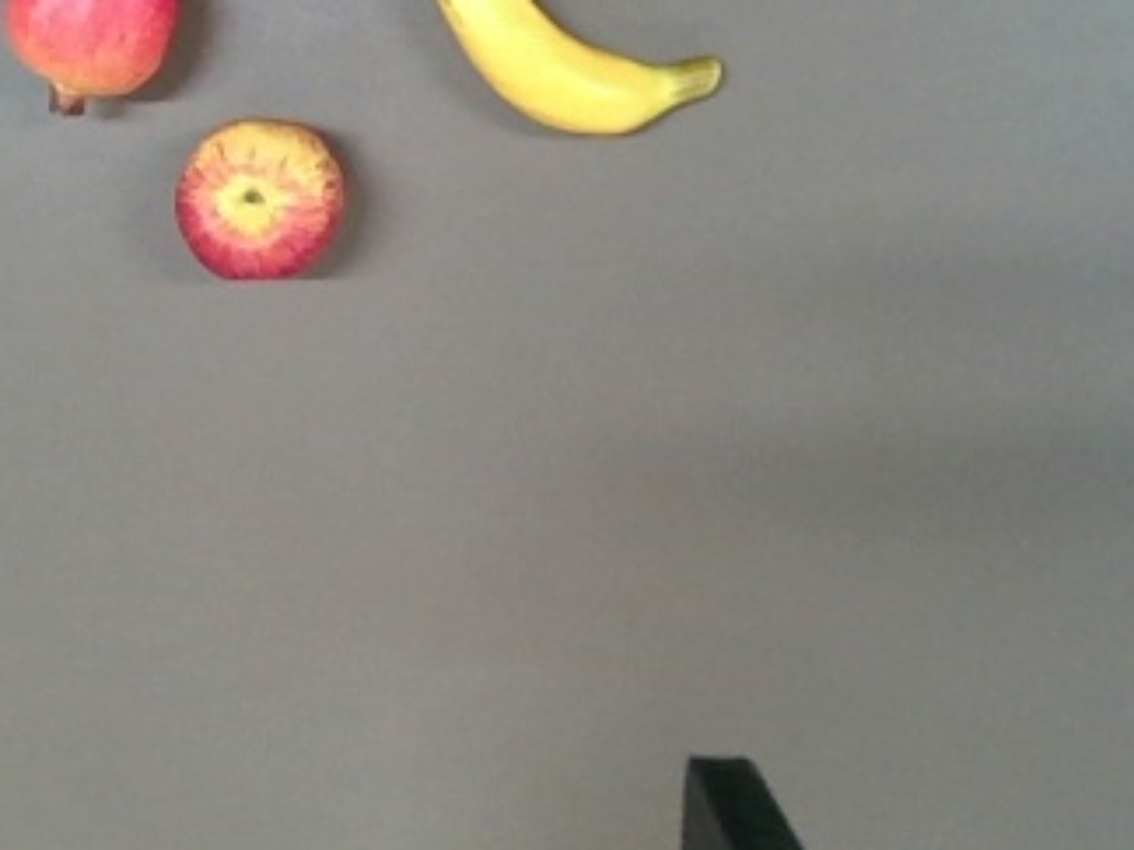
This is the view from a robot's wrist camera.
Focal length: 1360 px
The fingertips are 487 millimetres off the work surface.
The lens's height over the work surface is 638 millimetres.
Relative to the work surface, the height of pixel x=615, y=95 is 33 millimetres.
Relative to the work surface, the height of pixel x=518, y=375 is 0 millimetres.
